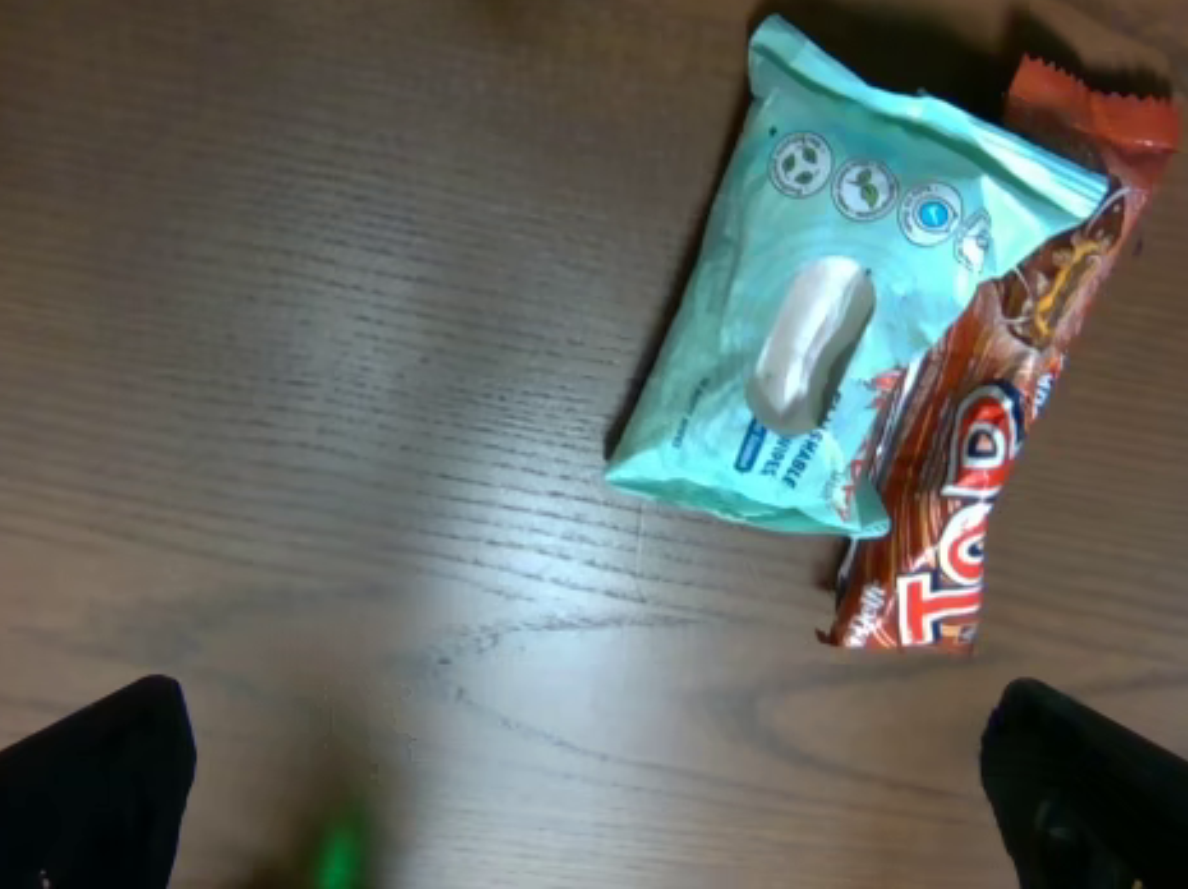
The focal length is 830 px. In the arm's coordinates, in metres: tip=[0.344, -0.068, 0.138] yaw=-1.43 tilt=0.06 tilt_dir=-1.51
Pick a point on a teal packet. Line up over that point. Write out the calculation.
Teal packet: pixel (890, 200)
Where the gripper would land: (549, 313)
Error right in the picture ~ 0.073 m
Error up in the picture ~ 0.038 m
Picture right, in the arm's axes = (cos(yaw), sin(yaw)) = (cos(-1.43), sin(-1.43)) = (0.140, -0.990)
Picture up, in the arm's axes = (-sin(yaw), cos(yaw)) = (0.990, 0.140)
Move = error right * picture right + error up * picture up = 0.073 * (0.140, -0.990) + 0.038 * (0.990, 0.140) = (0.048, -0.067) m
Goal = tip + move = (0.344, -0.068) + (0.048, -0.067) = (0.392, -0.135) m
Distance to move = sqrt(0.048**2 + (-0.067)**2) = 0.082 m
Lined up to begin with (within 0.02 m)? 0.082 >= 0.02, so no
